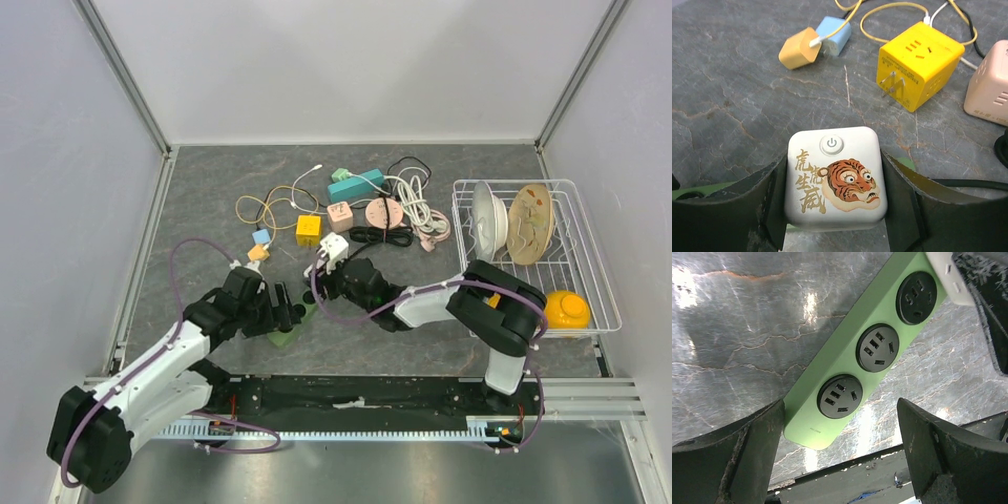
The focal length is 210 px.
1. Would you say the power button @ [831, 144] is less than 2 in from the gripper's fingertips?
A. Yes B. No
A. Yes
